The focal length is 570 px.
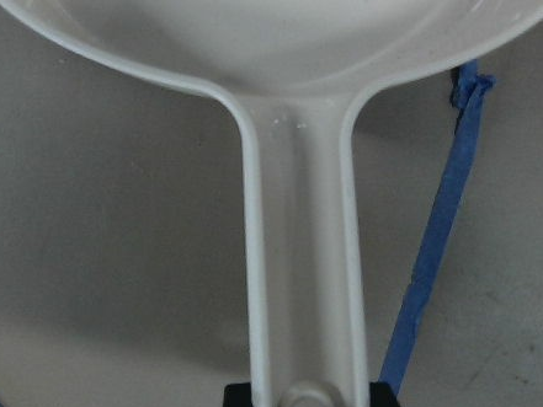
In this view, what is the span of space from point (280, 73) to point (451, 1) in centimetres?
7.0

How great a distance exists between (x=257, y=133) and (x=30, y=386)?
0.502ft

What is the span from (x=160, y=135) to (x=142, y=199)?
2.7 cm

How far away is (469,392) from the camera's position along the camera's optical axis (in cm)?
24.0

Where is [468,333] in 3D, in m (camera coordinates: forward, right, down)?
(0.238, 0.082, 0.055)

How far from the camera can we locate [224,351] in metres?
0.235

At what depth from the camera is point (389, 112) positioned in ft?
0.762

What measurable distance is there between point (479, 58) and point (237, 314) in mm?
143

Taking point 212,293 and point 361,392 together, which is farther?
point 212,293

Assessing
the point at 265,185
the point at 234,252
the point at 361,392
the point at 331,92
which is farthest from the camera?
the point at 234,252

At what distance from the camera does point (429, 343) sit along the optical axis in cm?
23.8

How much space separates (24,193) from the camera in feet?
0.752

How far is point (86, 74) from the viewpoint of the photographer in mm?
228

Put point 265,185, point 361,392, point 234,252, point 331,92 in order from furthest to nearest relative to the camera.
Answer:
point 234,252 → point 331,92 → point 265,185 → point 361,392

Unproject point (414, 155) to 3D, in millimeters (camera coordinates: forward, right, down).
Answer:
(234, 58, -19)

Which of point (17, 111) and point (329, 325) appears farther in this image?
point (17, 111)

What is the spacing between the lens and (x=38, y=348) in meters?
0.233

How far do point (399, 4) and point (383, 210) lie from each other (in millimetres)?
81

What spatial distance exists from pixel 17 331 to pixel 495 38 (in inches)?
8.23

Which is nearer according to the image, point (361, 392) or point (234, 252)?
point (361, 392)

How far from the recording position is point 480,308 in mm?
238

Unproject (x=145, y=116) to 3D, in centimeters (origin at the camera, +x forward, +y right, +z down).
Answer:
(22.9, -5.0, -3.5)

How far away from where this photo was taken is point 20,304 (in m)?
0.231
